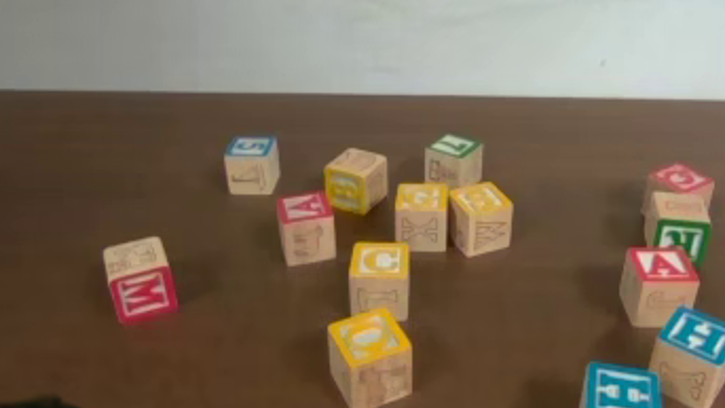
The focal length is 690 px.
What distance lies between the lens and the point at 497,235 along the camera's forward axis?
407 millimetres

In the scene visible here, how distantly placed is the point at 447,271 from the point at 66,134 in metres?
0.35

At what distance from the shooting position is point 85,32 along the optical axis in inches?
24.68

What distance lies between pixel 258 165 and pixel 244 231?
0.05m

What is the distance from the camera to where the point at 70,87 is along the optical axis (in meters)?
0.66

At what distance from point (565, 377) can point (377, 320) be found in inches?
3.76

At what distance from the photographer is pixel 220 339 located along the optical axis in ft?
1.18

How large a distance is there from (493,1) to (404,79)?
10.5 cm

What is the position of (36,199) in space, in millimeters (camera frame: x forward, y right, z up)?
(487, -220, 3)

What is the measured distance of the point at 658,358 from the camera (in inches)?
12.05

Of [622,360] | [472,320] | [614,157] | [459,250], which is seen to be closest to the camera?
[622,360]

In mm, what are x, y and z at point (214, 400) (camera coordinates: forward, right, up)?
(325, -67, -90)

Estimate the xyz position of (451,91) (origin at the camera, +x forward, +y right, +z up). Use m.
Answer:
(0.620, 0.082, 0.102)

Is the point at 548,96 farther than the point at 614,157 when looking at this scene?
Yes

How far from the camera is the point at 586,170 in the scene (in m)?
0.50

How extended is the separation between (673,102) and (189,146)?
1.373ft

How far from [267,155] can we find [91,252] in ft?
0.41

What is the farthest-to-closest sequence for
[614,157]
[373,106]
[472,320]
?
[373,106] → [614,157] → [472,320]

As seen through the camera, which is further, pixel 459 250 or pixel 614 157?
pixel 614 157

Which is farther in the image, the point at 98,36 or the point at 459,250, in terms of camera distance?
the point at 98,36

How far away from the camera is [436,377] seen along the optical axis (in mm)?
330

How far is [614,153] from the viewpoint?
51.5cm

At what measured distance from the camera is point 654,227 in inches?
15.57
